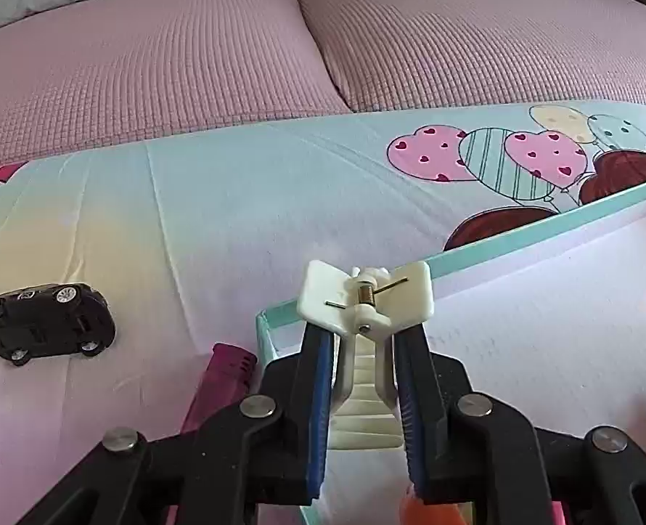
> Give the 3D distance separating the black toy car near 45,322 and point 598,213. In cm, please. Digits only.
27.5
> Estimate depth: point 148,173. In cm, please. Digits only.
26.7
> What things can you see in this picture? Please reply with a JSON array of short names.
["black toy car", "white clip-like object with a metal spring", "black gripper jaws", "white tray with a mint green rim", "dark pink marker-like object", "pastel sheet with printed balloons", "pink textured cushions"]
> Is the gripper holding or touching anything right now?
It's holding a white clip-like object with a metal spring between its jaws.
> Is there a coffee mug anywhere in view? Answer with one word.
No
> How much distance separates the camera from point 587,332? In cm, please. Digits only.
18.1
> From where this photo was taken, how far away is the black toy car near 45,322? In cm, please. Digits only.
17.2
